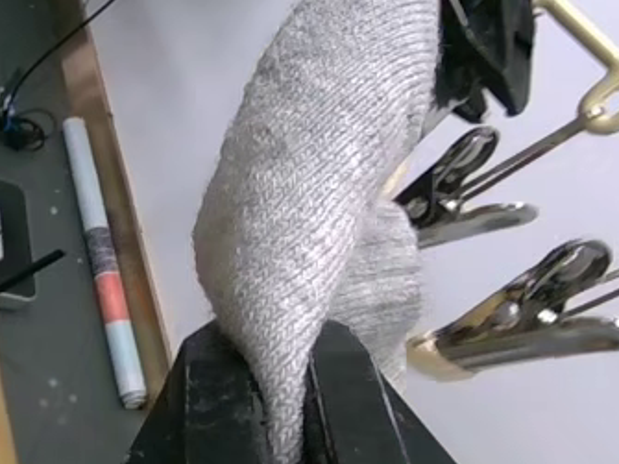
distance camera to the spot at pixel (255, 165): 8.6 centimetres
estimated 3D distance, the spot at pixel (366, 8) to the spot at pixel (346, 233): 3.1 centimetres
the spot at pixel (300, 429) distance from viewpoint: 7.3 centimetres
